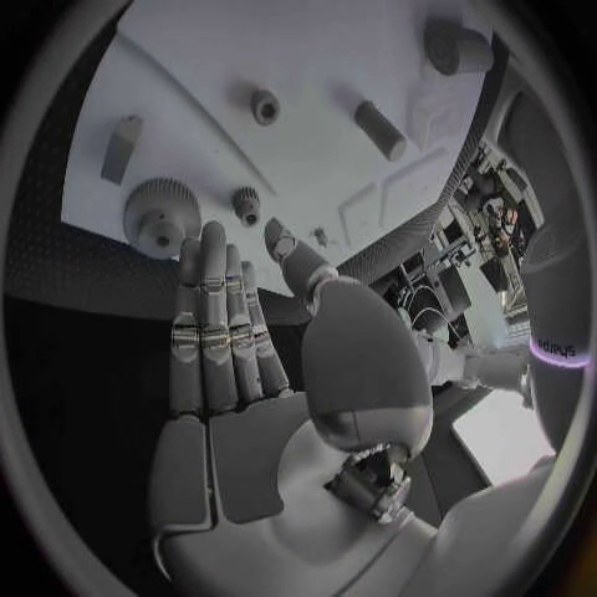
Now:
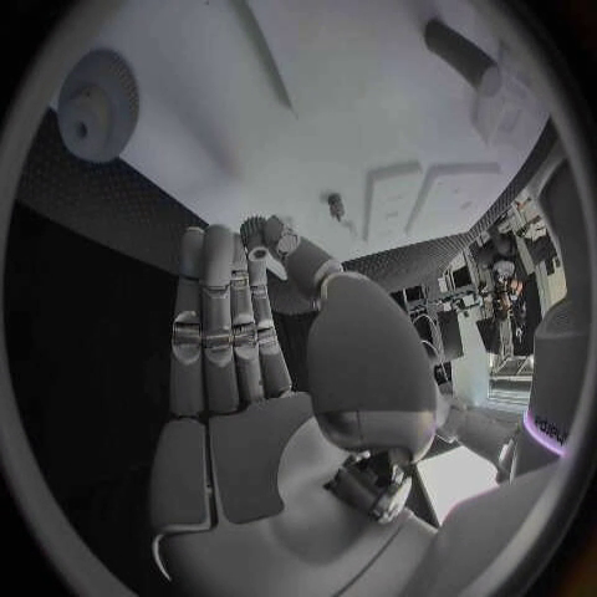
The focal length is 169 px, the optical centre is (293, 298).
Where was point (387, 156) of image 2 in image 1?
[348, 192]
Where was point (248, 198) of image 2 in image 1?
[258, 254]
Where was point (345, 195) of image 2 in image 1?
[326, 227]
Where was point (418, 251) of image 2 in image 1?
[398, 234]
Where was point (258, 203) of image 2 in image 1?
[265, 254]
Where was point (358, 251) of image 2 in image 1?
[346, 255]
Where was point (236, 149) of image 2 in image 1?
[247, 229]
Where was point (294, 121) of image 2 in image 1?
[282, 202]
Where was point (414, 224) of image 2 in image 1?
[385, 220]
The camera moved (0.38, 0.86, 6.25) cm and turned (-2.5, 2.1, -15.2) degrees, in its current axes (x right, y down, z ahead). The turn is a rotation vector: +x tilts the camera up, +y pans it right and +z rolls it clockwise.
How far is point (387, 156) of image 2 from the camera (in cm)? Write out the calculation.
Match in image 1: (348, 192)
Lens distortion: too large to triangulate
Depth by eye ≈ 10.5 cm
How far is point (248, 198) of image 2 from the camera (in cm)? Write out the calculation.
Match in image 1: (258, 254)
Lens distortion: too large to triangulate
Depth by eye ≈ 13.9 cm
